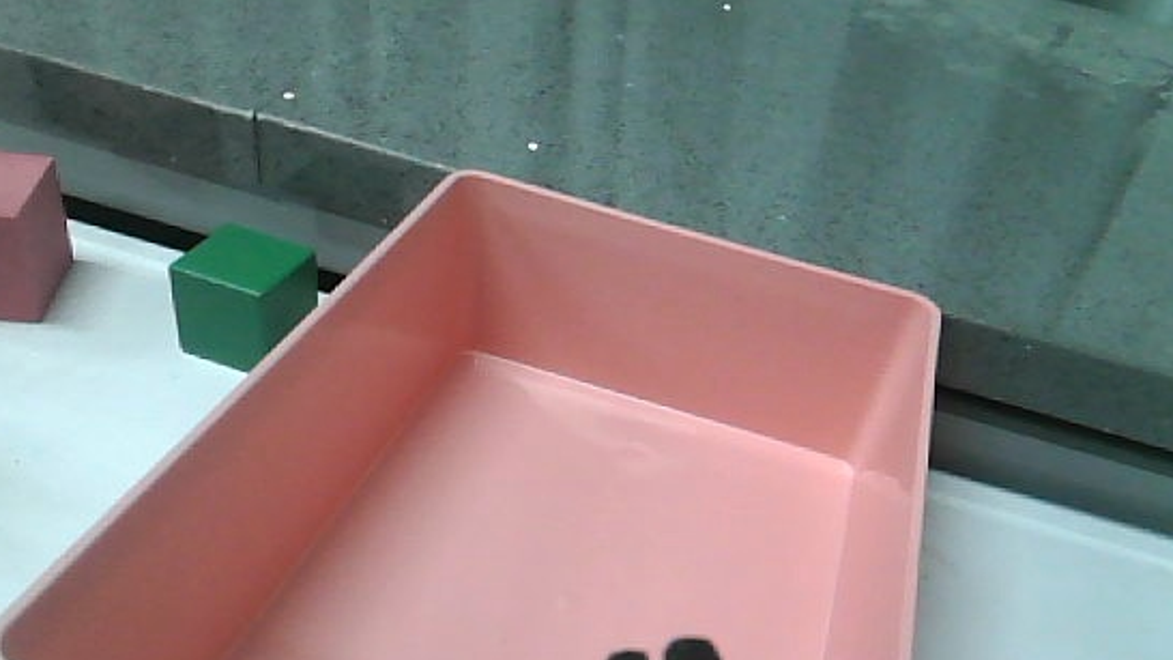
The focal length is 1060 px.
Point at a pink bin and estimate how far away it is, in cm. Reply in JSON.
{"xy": [568, 431], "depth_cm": 52.4}
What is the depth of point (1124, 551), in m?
0.537
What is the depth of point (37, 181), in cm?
51.0
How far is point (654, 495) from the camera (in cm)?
50.1
